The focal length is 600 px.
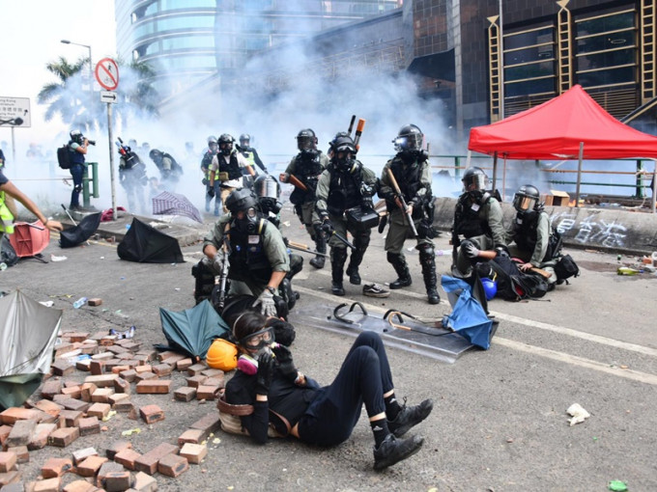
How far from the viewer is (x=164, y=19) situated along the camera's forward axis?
67.9 metres

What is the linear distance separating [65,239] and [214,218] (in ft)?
13.0

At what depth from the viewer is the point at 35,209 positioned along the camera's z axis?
5309 mm

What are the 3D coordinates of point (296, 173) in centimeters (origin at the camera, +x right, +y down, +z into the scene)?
(-45, -102, 846)

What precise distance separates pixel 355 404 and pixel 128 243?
6.25 meters

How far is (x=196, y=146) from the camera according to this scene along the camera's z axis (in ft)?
119

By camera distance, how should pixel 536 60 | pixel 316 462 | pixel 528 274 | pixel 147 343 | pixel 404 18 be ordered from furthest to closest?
pixel 404 18 → pixel 536 60 → pixel 528 274 → pixel 147 343 → pixel 316 462

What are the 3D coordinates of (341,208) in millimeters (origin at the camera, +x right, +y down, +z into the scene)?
(152, -434, 7055)

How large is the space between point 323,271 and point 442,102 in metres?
18.9

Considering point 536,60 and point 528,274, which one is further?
point 536,60

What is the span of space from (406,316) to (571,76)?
17.8 metres

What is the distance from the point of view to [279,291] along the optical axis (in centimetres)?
541

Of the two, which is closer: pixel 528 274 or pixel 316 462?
pixel 316 462

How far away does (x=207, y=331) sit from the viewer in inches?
187

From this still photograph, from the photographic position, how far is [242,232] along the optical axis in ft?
16.6

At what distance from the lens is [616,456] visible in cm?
319

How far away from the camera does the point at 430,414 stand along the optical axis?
12.3ft

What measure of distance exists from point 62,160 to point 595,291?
35.6ft

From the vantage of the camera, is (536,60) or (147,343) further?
(536,60)

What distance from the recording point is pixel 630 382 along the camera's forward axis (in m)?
4.16

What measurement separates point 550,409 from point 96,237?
30.3ft

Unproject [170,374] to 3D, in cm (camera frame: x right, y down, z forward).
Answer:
(-116, 95, 446)

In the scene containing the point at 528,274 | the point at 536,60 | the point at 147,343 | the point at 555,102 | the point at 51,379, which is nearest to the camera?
the point at 51,379
